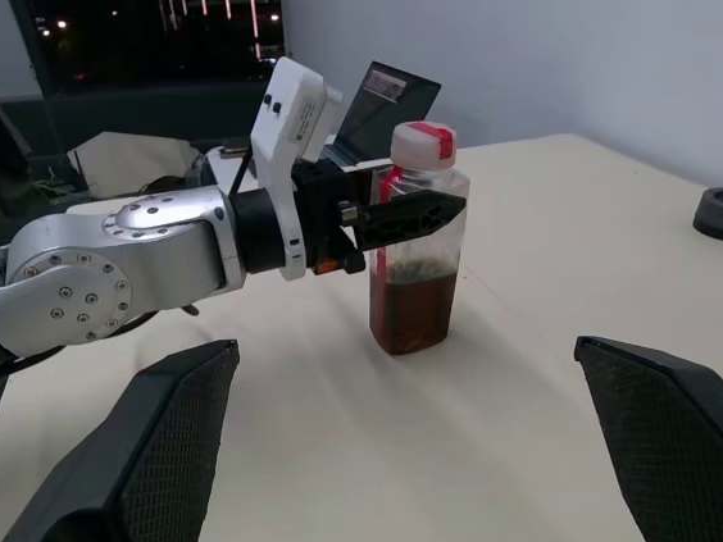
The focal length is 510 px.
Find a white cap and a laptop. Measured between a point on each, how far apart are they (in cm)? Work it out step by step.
White cap: at (422, 144), depth ≈ 29.0 cm
Laptop: at (394, 96), depth ≈ 102.1 cm
Difference across the image ≈ 33.9 cm
Depth difference = 102.1 - 29.0 = 73.1 cm
Straight-line distance = sqrt(difference across the image^2 + depth difference^2) = sqrt(33.9^2 + 73.1^2) = 80.6 cm
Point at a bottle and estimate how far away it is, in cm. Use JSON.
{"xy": [413, 274], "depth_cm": 34.0}
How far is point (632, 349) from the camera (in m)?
0.09
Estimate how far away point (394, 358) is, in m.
0.37
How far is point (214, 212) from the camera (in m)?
0.27
